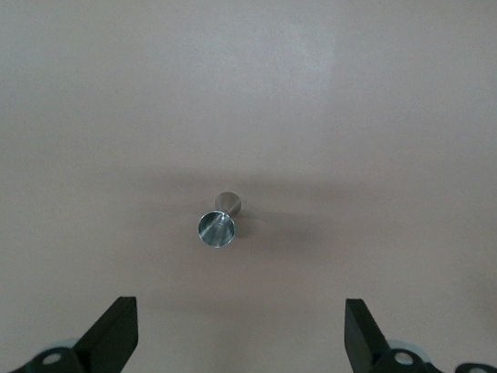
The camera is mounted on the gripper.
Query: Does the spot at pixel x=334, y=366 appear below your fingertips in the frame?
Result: yes
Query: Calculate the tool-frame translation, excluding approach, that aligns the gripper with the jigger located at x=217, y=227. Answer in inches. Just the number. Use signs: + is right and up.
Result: [-2.0, -1.2]
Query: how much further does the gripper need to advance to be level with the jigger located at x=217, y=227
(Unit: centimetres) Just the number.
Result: 27.2
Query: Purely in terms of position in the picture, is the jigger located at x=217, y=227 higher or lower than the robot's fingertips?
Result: higher
